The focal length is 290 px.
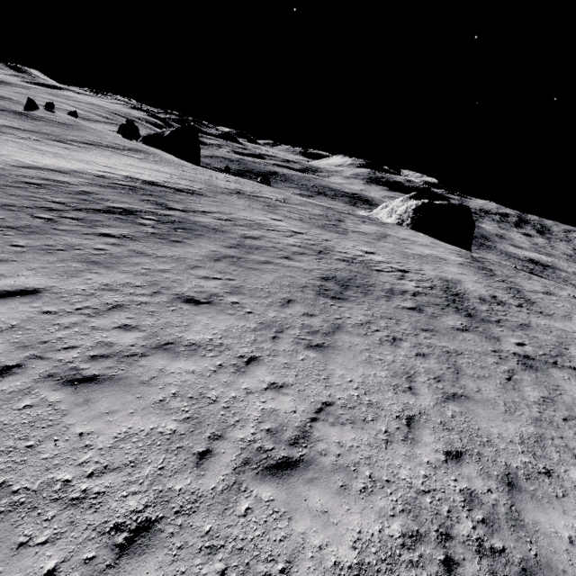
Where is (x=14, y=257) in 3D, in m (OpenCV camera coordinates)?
(-8.53, -0.94, 8.99)

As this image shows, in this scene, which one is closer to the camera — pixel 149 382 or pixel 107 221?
pixel 149 382

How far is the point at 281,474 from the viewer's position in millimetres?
4953

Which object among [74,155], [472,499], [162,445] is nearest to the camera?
[162,445]

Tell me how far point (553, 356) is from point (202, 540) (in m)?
15.6

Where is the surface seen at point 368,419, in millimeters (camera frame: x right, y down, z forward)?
(1852, 3031, 6621)

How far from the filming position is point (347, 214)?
35.4 metres

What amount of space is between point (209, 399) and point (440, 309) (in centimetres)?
1289

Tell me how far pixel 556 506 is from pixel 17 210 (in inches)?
771

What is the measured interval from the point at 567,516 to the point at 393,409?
3.53 m

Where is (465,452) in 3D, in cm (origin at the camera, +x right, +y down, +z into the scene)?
(399, 369, 646)

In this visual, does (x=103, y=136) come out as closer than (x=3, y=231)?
No

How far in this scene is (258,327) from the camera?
8984 millimetres

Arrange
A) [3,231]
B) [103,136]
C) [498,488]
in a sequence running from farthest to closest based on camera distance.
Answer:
[103,136] > [3,231] > [498,488]

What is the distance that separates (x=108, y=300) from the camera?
826 centimetres

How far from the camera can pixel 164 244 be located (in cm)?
1302

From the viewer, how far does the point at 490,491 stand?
18.7 feet

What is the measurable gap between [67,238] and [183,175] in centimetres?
2221

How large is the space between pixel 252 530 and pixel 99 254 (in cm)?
1029

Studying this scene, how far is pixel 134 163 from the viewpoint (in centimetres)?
2989

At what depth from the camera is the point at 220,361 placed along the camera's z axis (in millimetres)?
7148

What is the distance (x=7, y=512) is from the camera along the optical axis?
3645 millimetres

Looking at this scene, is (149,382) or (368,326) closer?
(149,382)
